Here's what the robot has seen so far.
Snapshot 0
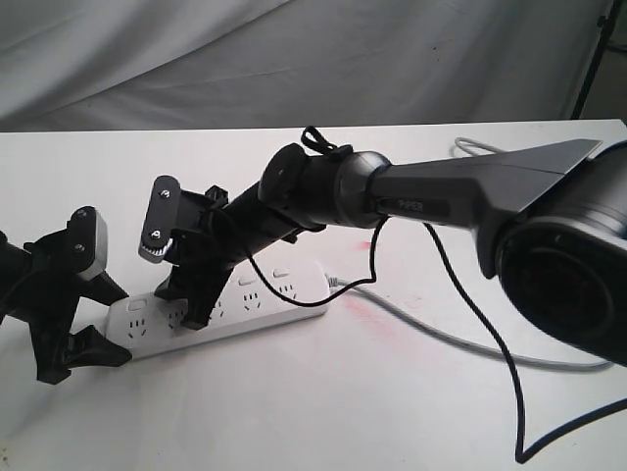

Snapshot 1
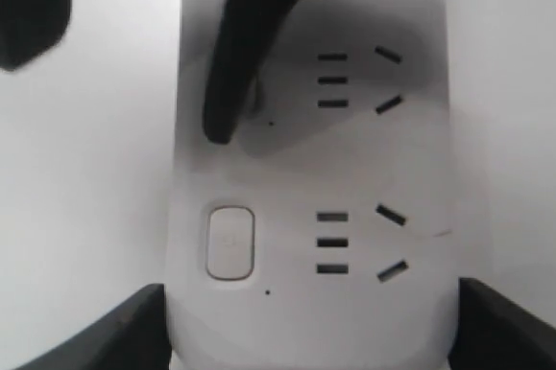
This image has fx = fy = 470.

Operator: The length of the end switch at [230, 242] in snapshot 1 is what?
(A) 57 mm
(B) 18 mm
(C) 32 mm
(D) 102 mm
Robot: B
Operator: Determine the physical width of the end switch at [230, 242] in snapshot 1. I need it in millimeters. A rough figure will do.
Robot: 11 mm
